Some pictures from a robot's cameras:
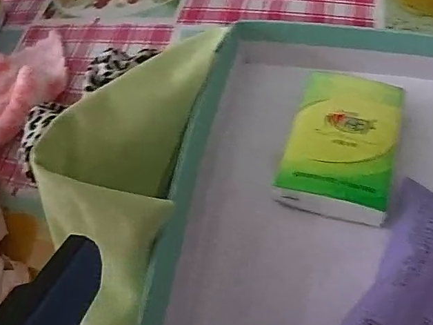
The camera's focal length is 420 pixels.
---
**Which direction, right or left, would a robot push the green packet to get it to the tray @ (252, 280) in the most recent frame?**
left

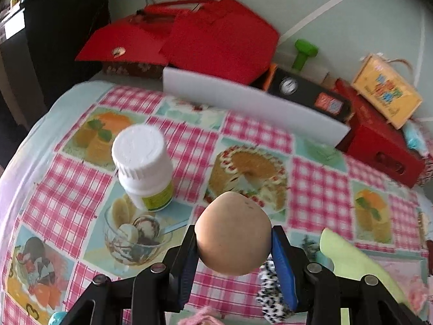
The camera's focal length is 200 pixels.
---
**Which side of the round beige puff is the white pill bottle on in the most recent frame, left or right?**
left

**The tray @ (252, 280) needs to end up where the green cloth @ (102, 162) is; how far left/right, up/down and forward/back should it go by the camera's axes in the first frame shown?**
left by 64 mm / up by 49 mm / forward by 1 mm

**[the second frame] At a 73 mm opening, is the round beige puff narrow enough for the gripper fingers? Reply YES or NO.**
YES

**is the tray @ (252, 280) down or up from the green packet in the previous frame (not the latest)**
down

